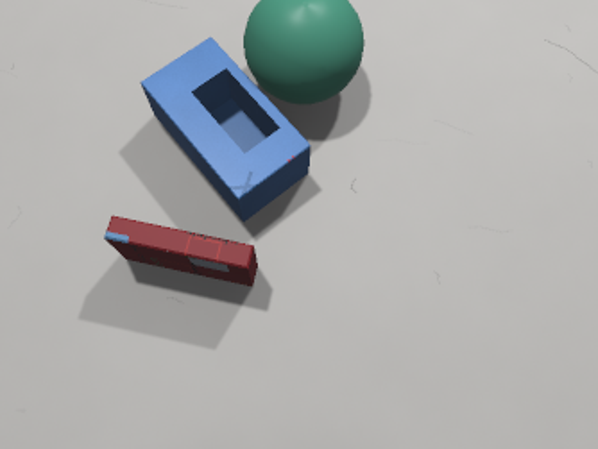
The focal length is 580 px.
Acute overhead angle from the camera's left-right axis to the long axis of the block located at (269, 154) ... 50 degrees
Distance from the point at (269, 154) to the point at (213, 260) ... 52 millimetres
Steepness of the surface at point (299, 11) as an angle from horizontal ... 8 degrees
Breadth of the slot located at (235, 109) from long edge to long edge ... 20 millimetres
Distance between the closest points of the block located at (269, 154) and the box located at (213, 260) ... 19 millimetres
